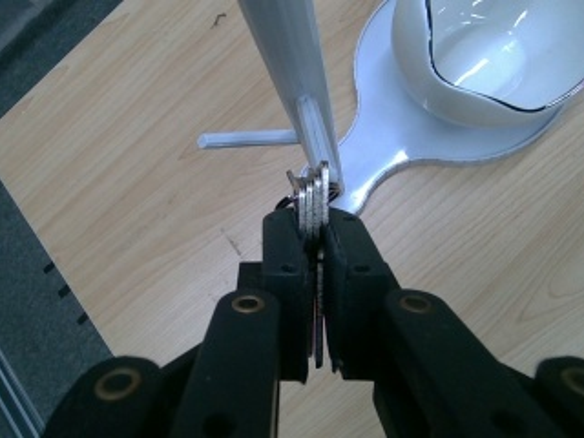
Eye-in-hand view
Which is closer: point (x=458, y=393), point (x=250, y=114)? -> point (x=458, y=393)
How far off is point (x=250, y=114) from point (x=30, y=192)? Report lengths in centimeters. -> roughly 24.1 cm
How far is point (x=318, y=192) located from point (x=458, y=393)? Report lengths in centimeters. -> roughly 5.6 cm
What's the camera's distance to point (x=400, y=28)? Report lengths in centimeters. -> roughly 26.0 cm
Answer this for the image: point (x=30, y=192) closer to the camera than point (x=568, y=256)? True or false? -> false
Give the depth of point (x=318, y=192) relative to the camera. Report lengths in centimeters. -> roughly 9.7 cm
